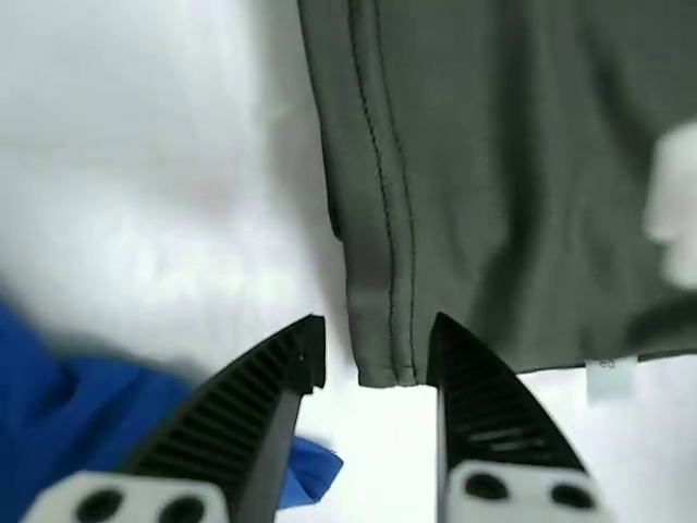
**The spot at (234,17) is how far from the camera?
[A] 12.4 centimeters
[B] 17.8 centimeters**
A

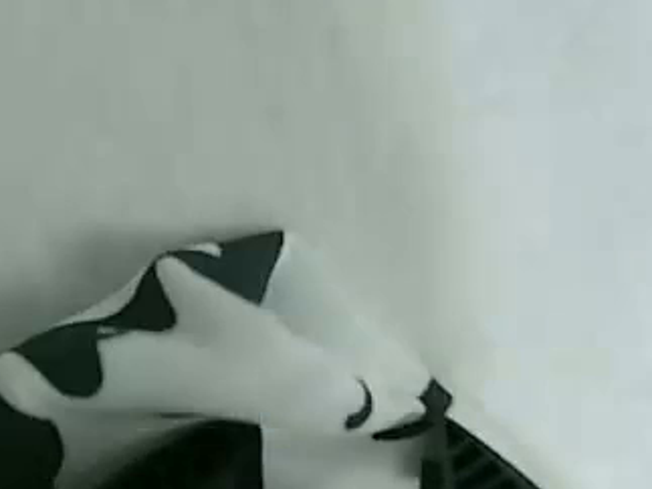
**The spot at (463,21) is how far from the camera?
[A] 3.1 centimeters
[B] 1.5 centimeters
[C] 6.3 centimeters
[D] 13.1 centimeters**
D

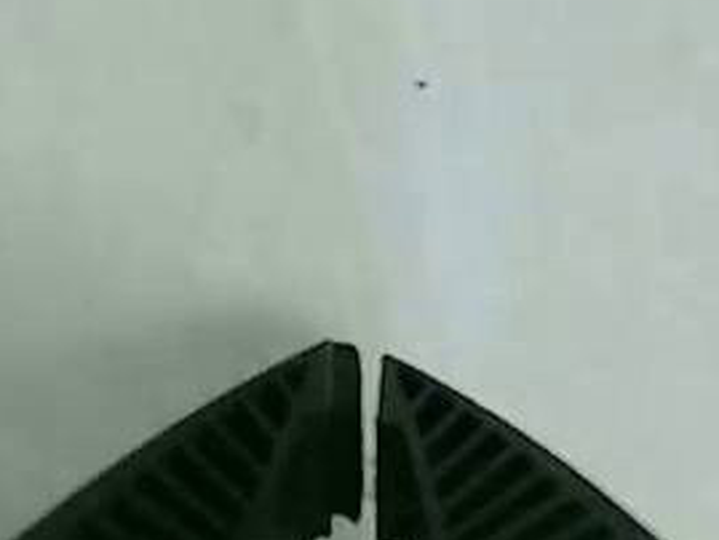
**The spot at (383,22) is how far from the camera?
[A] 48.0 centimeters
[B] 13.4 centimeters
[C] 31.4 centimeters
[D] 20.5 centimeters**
B

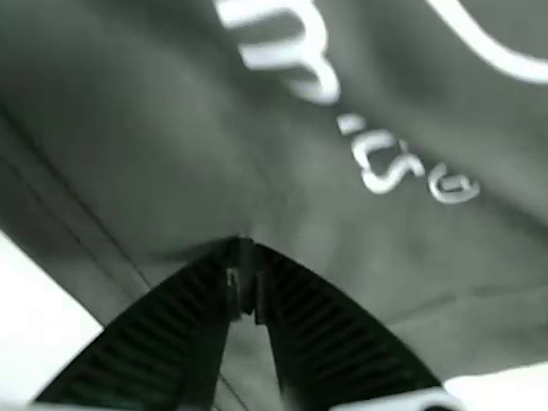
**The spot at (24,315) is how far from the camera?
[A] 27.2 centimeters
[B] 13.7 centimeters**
B

